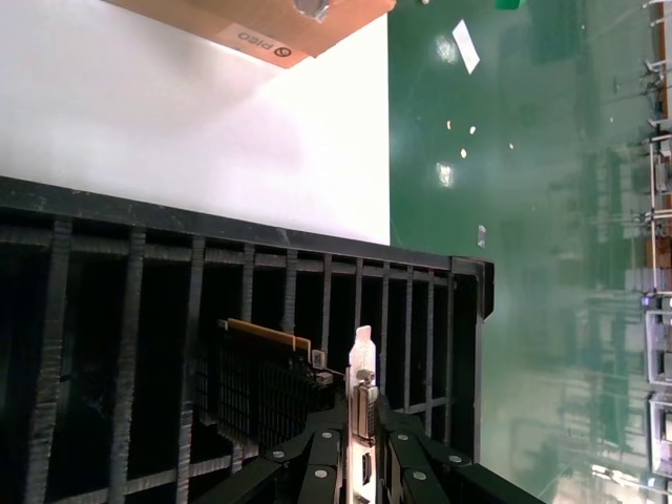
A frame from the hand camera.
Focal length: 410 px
lens-to-point at (552, 263) distance ... 3158 millimeters.
far object the point at (595, 347) vs the point at (390, 277) ... The point at (595, 347).
greater camera distance (the point at (479, 418), the point at (371, 202)) ... The point at (371, 202).
sensor-to-point at (560, 264) distance ... 3263 millimeters.
3D distance between the point at (552, 263) and the point at (111, 190) ... 3361 millimeters.
distance the point at (371, 202) to the point at (595, 347) ... 4101 millimeters.
estimated depth of the point at (111, 190) ... 355 millimeters.
